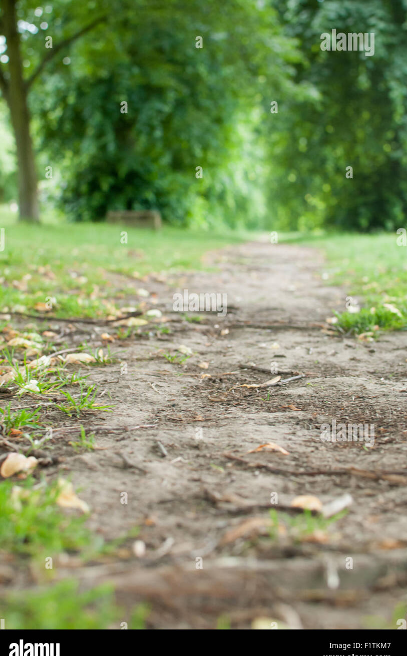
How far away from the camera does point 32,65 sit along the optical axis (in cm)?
1562

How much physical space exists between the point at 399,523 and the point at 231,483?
49 cm

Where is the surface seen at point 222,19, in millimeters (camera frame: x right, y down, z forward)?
(451, -7300, 12592)

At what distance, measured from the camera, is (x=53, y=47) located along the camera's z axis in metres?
12.8

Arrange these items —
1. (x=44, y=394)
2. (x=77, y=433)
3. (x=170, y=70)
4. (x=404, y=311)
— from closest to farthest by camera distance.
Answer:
1. (x=77, y=433)
2. (x=44, y=394)
3. (x=404, y=311)
4. (x=170, y=70)

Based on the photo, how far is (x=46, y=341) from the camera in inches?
134

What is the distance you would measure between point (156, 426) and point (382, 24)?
15.9 metres

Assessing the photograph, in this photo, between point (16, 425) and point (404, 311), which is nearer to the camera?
point (16, 425)

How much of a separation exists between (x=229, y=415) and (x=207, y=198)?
21.6 m

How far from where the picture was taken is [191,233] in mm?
16271

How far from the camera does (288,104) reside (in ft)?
50.1

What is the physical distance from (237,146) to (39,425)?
68.6ft

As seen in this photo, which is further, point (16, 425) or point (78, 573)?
point (16, 425)

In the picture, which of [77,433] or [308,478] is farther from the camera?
[77,433]

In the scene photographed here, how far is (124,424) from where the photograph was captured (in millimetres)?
2118

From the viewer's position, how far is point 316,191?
63.5 feet

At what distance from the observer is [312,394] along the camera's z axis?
249cm

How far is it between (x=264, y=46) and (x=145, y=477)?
45.4 ft

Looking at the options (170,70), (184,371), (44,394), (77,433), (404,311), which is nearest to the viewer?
(77,433)

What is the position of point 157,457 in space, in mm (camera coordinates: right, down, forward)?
(-156, 446, 1827)

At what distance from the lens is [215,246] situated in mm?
12348

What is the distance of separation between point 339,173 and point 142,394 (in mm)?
17890
